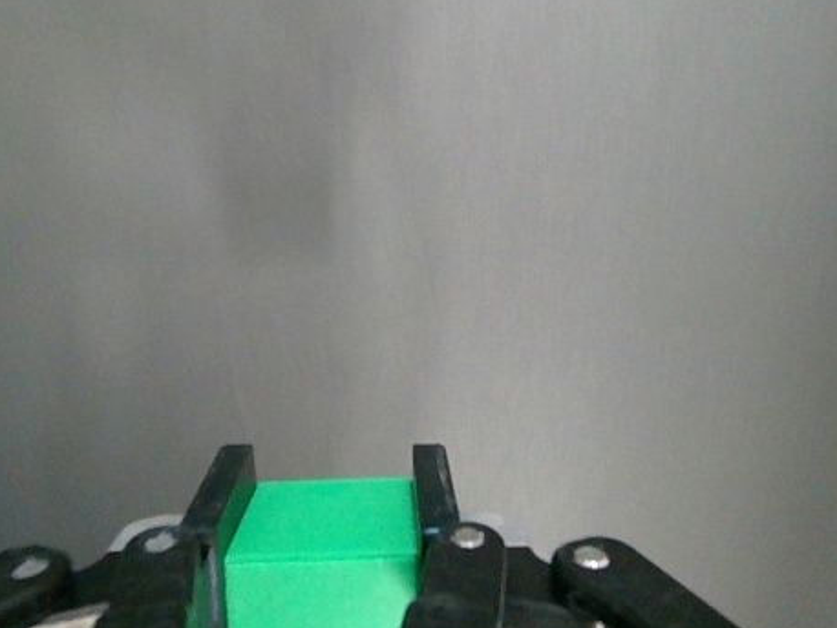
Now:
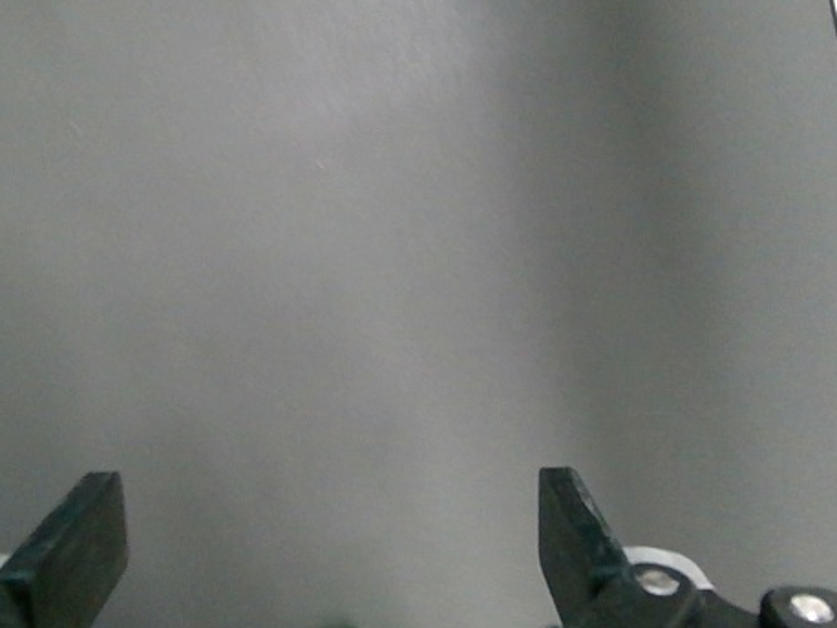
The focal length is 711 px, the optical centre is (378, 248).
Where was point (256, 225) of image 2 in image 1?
out of view
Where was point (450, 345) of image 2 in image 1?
[675, 249]
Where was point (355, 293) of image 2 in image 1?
[567, 119]
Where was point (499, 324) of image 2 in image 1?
[760, 241]
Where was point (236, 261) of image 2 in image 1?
[403, 6]
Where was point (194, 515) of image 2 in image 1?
[205, 377]
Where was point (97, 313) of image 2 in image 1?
[156, 15]
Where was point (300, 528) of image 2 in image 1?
[354, 444]
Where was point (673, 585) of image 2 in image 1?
on the gripper
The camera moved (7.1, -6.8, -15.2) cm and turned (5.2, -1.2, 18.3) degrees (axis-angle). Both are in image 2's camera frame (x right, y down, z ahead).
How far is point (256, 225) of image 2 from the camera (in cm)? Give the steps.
In image 1: out of view, so can't triangulate
Depth by eye ≈ 39.8 cm
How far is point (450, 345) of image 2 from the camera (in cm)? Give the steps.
In image 1: (675, 249)
Lens distortion: small
With the camera's turn undone = (675, 249) rotated by (-5.2, 1.2, -18.3) degrees = (687, 216)
Disparity in x = 687 − 450 = 237 px
Pixels from centre = 687 − 378 = 309 px
Depth = (focal length × move right − pixels from centre × move ahead) ÷ disparity = (711 × 7.1 − 309 × (-15.2)) ÷ 237 = (5048.1 − (-4696.8)) ÷ 237 = 9744.9 ÷ 237 = 41.1 cm
